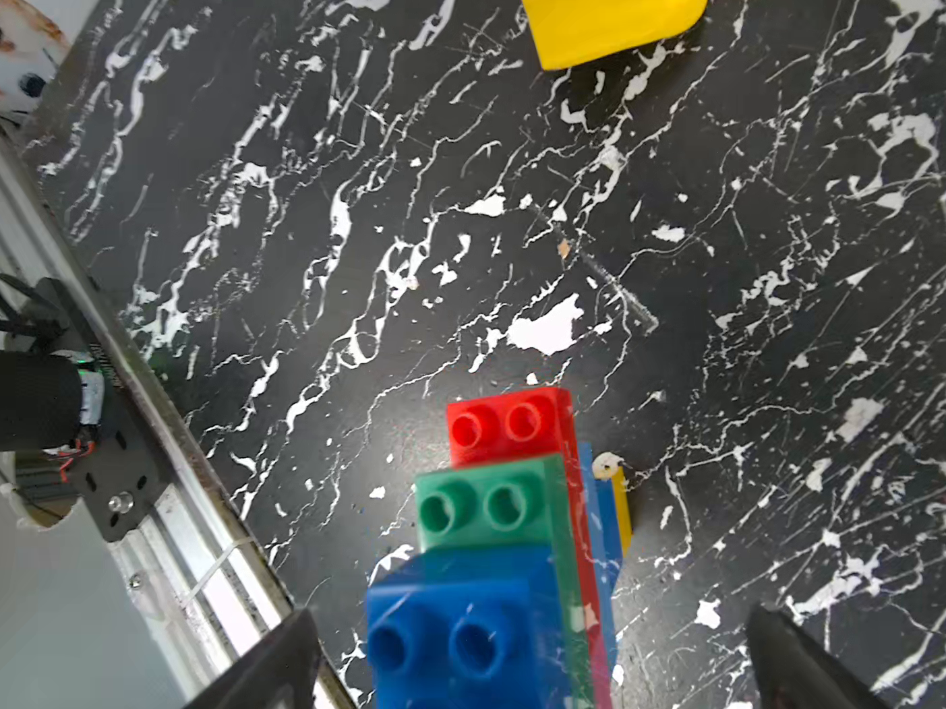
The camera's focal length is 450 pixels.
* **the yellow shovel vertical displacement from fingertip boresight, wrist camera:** 5.4 inches up.
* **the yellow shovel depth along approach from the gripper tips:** 8.0 inches.
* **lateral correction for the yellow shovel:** 1.1 inches to the right.
